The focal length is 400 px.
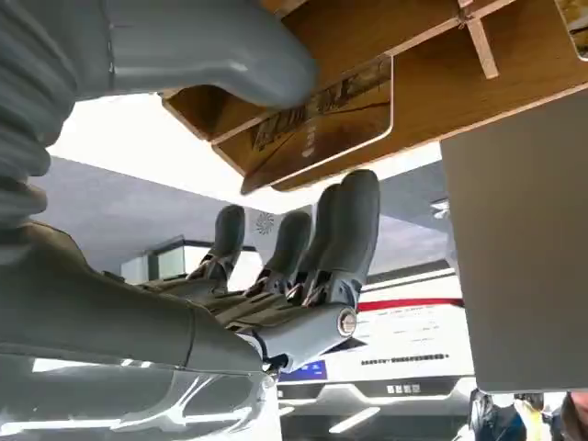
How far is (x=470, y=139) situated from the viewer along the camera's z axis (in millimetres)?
285

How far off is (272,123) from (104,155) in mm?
325

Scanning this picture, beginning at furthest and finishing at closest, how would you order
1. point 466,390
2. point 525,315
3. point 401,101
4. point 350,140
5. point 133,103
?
point 466,390
point 133,103
point 525,315
point 401,101
point 350,140

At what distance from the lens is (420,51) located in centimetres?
14.3

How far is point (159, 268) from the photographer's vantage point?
11.748 feet

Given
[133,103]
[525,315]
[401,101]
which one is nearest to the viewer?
[401,101]

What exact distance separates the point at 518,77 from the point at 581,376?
0.536 feet

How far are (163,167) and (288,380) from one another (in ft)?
25.251

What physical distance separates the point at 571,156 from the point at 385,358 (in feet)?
22.516

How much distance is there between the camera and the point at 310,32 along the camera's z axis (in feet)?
0.475

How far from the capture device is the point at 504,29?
124mm

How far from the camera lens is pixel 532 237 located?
0.760 ft

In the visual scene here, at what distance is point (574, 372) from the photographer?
194 millimetres

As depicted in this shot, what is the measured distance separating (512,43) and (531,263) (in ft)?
0.498

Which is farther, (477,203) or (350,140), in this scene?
(477,203)

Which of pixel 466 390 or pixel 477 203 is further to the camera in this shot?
pixel 466 390

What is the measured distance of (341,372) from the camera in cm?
704.7

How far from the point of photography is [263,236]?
1585mm

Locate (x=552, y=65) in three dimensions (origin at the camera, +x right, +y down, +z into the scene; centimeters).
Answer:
(7.7, -4.6, 11.3)

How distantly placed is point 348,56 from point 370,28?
11mm

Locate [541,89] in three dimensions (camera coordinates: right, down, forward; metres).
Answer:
(0.074, -0.039, 0.114)

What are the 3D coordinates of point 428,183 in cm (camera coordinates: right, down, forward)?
(102.3, -28.2, 296.2)

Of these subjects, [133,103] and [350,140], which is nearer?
[350,140]
